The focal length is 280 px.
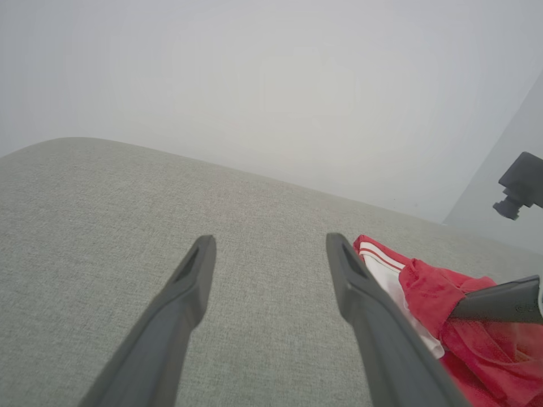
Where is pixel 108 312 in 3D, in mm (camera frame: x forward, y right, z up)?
(213, -125, -84)

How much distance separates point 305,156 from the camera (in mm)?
675

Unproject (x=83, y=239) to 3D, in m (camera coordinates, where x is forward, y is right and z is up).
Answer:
(0.264, -0.179, -0.035)

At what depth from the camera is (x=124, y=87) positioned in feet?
1.956

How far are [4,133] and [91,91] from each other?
0.891ft

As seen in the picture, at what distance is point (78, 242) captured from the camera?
0.855 feet

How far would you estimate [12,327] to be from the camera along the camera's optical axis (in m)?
0.191

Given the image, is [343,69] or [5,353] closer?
[5,353]

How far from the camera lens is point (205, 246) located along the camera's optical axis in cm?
9.3

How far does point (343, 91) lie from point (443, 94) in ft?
0.728

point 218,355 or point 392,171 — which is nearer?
point 218,355

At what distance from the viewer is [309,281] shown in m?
0.273

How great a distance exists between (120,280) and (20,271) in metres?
0.081

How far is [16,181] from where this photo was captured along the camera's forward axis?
323 millimetres

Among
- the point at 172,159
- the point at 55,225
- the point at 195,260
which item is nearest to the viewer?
the point at 195,260

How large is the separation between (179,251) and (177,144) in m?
0.448

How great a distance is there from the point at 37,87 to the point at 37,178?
1.374 feet

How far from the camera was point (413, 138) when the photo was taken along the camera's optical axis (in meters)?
0.646

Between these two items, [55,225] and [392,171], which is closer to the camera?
[55,225]

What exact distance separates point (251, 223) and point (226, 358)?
15.3 centimetres

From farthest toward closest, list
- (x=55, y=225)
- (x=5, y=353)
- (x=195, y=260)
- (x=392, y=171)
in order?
(x=392, y=171), (x=55, y=225), (x=5, y=353), (x=195, y=260)

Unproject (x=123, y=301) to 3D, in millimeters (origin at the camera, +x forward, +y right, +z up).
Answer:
(222, -118, -79)

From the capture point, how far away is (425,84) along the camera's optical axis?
0.581 m
